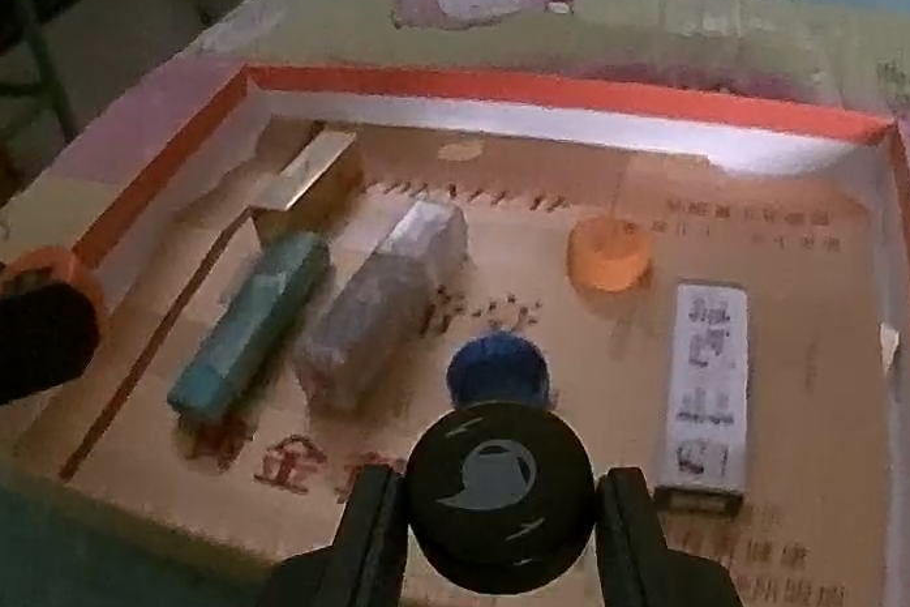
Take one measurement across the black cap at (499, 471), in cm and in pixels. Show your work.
Physical size ≈ 3.1 cm
Opposite edges: (499, 401), (499, 594)
Size in pixels = 594 - 401 = 193 px
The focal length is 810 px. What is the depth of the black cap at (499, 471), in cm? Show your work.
Distance = focal length · physical size / size in pixels = 810 · 3.1 / 193 = 13.0 cm
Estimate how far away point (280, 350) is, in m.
0.27
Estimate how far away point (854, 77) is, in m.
0.39
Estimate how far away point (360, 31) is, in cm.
46.6
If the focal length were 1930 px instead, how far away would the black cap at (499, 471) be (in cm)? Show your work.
Distance = focal length · physical size / size in pixels = 1930 · 3.1 / 193 = 31.0 cm
